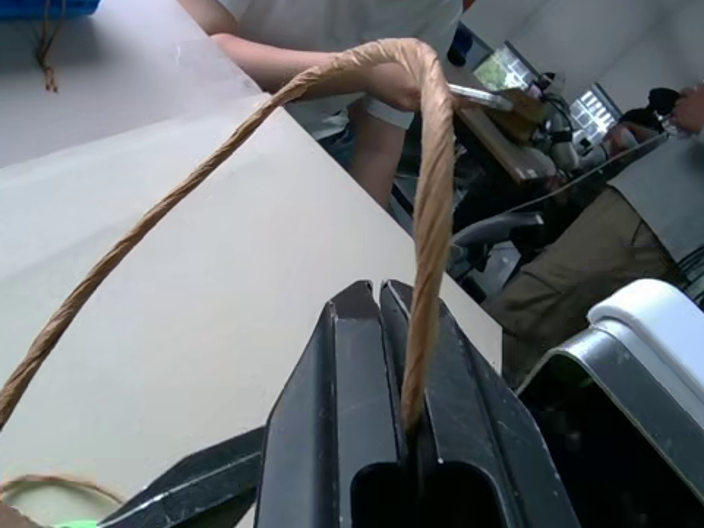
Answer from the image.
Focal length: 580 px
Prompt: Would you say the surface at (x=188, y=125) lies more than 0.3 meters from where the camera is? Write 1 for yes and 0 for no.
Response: 1

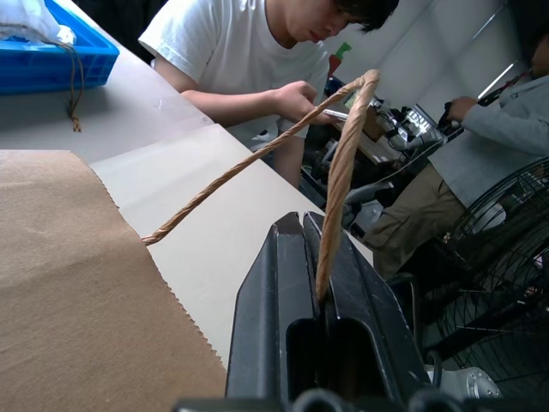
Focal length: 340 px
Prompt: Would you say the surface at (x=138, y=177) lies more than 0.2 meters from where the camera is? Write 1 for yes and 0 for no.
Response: 1

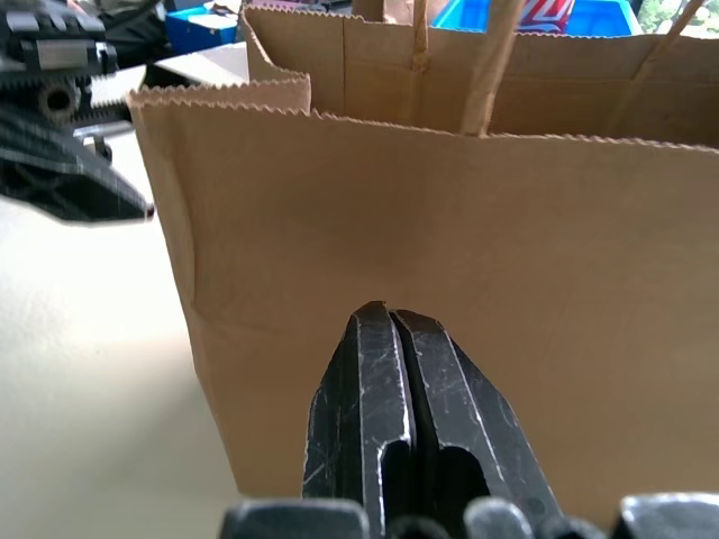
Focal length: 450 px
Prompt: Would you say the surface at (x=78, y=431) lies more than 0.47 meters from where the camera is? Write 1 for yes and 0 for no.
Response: 0

